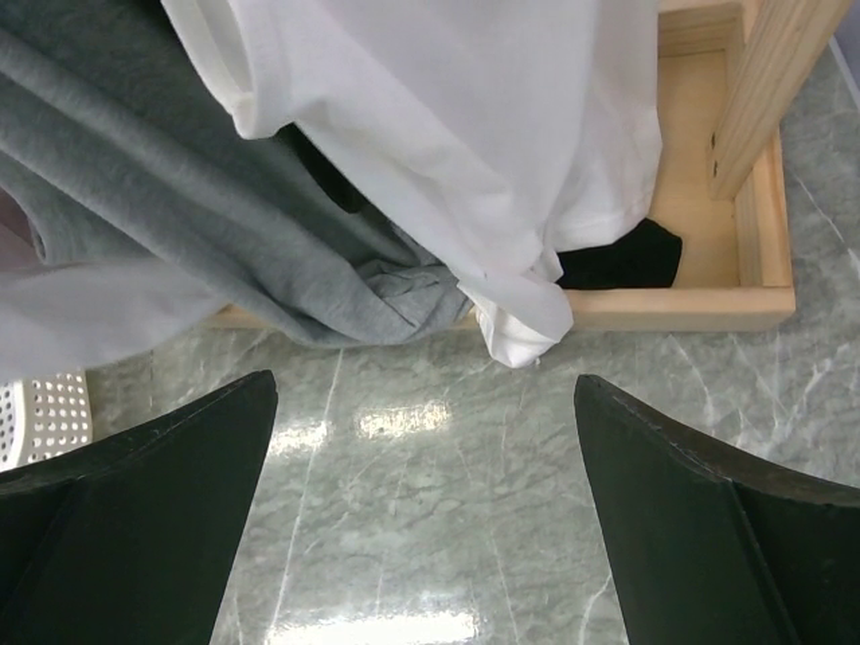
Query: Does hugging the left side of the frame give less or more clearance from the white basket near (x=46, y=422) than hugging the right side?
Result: less
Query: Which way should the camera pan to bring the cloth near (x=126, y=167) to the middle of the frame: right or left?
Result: left
